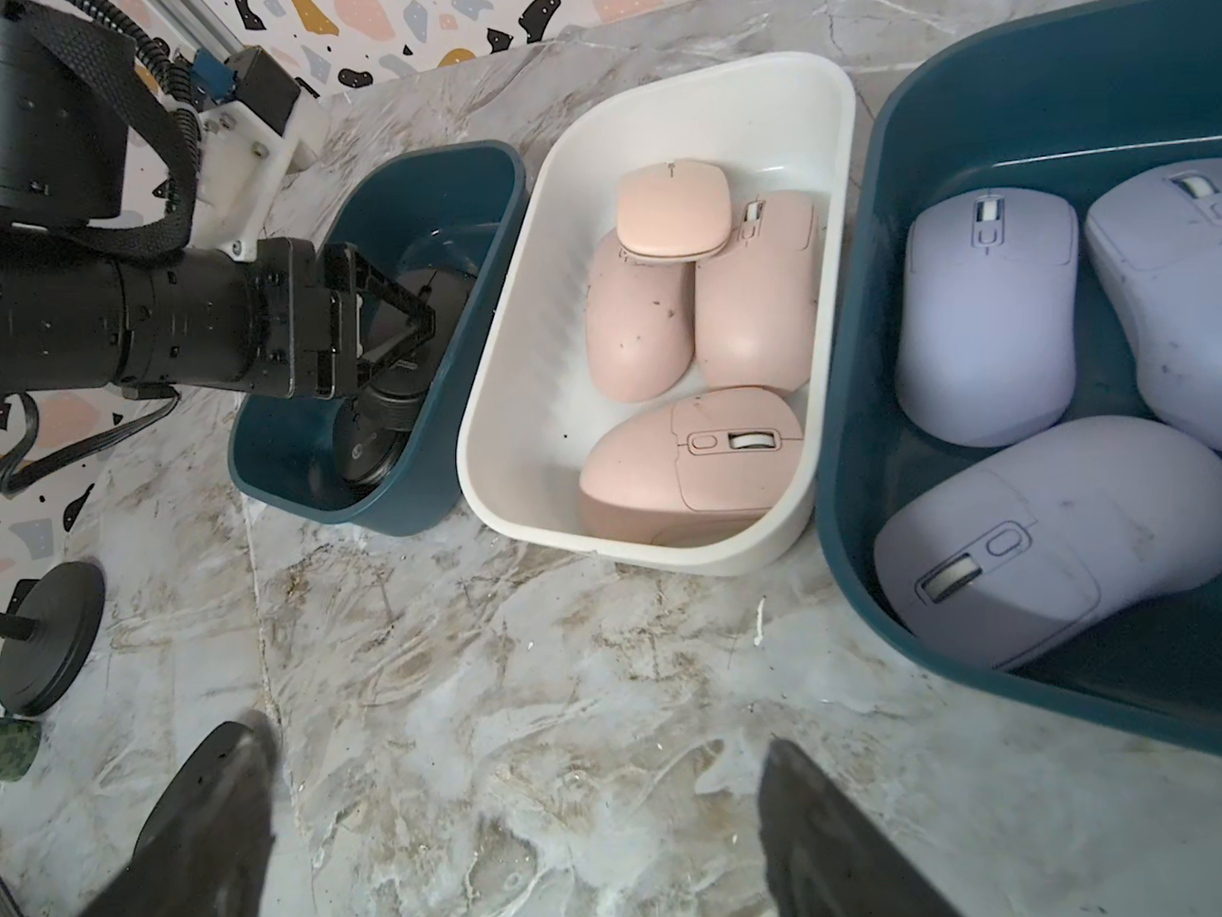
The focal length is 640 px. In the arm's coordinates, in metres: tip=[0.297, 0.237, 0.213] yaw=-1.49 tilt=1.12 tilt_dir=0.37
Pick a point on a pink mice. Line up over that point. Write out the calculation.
Pink mice: pixel (755, 283)
Spot straight below the gripper: (783, 833)
Gap right in the picture ~ 0.039 m (measured in the arm's xy plane; from this camera angle, the point appears left of the landing spot)
Gap up in the picture ~ 0.204 m
Picture right, in the arm's axes = (cos(yaw), sin(yaw)) = (cos(-1.49), sin(-1.49)) = (0.081, -0.997)
Picture up, in the arm's axes = (-sin(yaw), cos(yaw)) = (0.997, 0.081)
Move = gap right * picture right + gap up * picture up = 0.039 * (0.081, -0.997) + 0.204 * (0.997, 0.081) = (0.207, -0.022) m
Goal = tip + move = (0.297, 0.237) + (0.207, -0.022) = (0.504, 0.215) m
Length of the move = sqrt(0.207**2 + (-0.022)**2) = 0.208 m
Lined up before the move (within 0.02 m)? 0.208 >= 0.02, so no
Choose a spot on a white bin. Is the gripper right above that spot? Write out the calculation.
White bin: pixel (761, 117)
Spot straight below the gripper: (783, 833)
Gap right in the picture ~ 0.061 m (measured in the arm's xy plane; from this camera angle, the point appears left of the landing spot)
Gap up in the picture ~ 0.300 m
Picture right, in the arm's axes = (cos(yaw), sin(yaw)) = (cos(-1.49), sin(-1.49)) = (0.081, -0.997)
Picture up, in the arm's axes = (-sin(yaw), cos(yaw)) = (0.997, 0.081)
Move = gap right * picture right + gap up * picture up = 0.061 * (0.081, -0.997) + 0.300 * (0.997, 0.081) = (0.304, -0.037) m
Goal = tip + move = (0.297, 0.237) + (0.304, -0.037) = (0.601, 0.200) m
Length of the move = sqrt(0.304**2 + (-0.037)**2) = 0.306 m
Lined up (within 0.02 m)? 0.306 >= 0.02, so no
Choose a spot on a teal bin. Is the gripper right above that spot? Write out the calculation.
Teal bin: pixel (432, 211)
Spot straight below the gripper: (783, 833)
Gap right in the picture ~ -0.168 m
Gap up in the picture ~ 0.371 m
Picture right, in the arm's axes = (cos(yaw), sin(yaw)) = (cos(-1.49), sin(-1.49)) = (0.081, -0.997)
Picture up, in the arm's axes = (-sin(yaw), cos(yaw)) = (0.997, 0.081)
Move = gap right * picture right + gap up * picture up = -0.168 * (0.081, -0.997) + 0.371 * (0.997, 0.081) = (0.356, 0.198) m
Goal = tip + move = (0.297, 0.237) + (0.356, 0.198) = (0.653, 0.435) m
Length of the move = sqrt(0.356**2 + 0.198**2) = 0.407 m
Lined up (within 0.02 m)? 0.407 >= 0.02, so no
